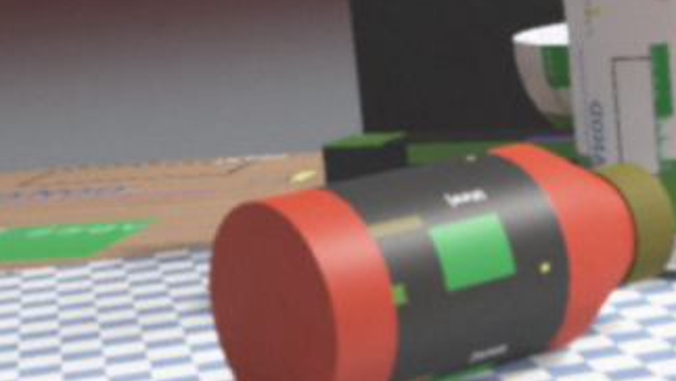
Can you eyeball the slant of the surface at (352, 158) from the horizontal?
89 deg.

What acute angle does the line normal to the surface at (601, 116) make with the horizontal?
0 deg.

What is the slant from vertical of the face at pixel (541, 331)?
37 deg.

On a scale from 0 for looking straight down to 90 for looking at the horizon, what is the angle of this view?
81 deg.

